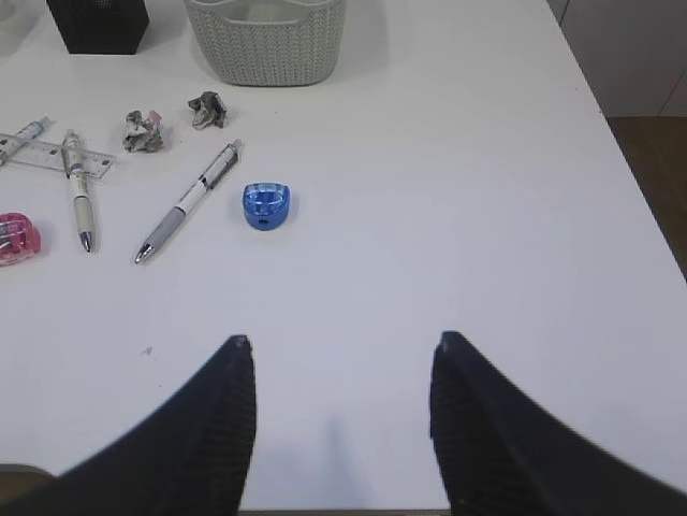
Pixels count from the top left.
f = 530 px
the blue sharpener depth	42 centimeters.
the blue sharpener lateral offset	Left: 5 centimeters.
